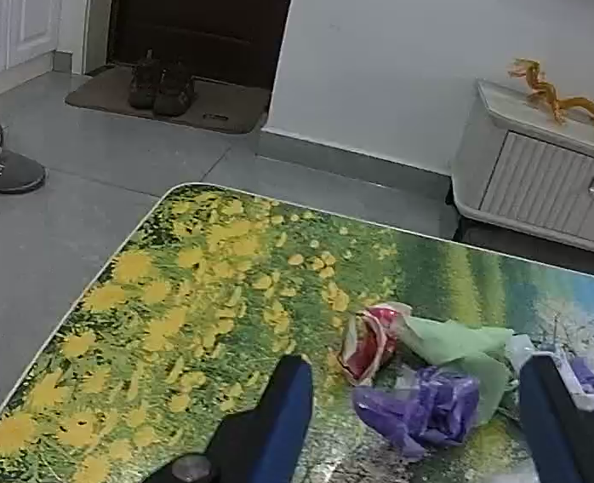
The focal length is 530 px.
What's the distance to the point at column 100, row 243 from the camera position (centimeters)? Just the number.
117.1
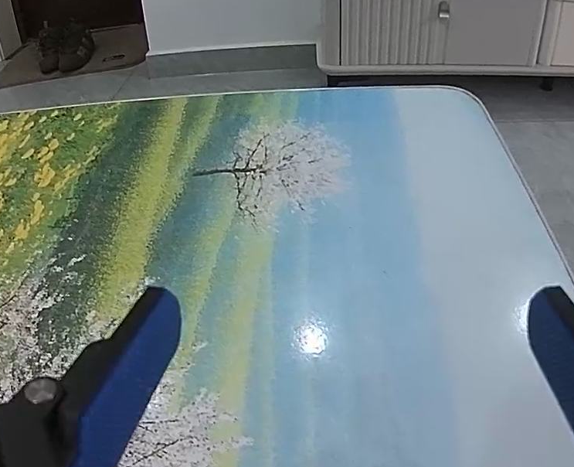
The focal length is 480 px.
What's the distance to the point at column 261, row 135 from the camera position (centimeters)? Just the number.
40.1
